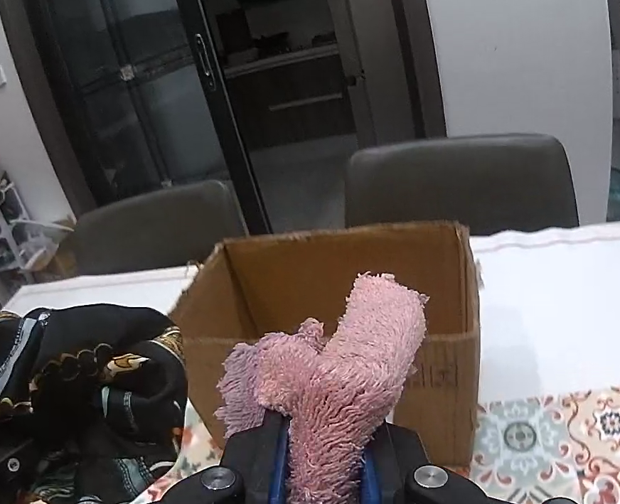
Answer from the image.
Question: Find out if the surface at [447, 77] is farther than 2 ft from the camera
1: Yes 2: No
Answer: 1

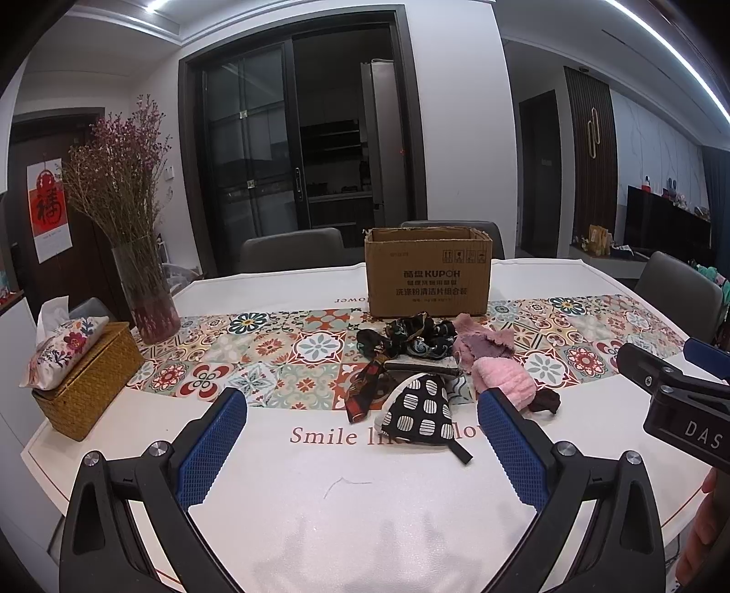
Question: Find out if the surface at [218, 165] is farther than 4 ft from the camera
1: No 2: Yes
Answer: 2

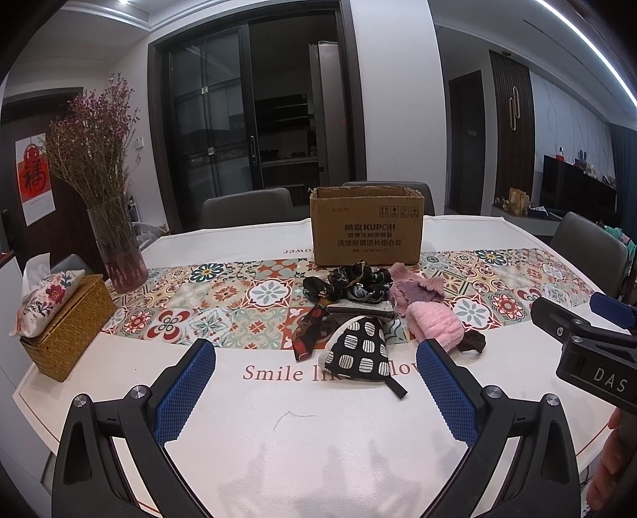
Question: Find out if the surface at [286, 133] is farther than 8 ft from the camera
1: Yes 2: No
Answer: 1

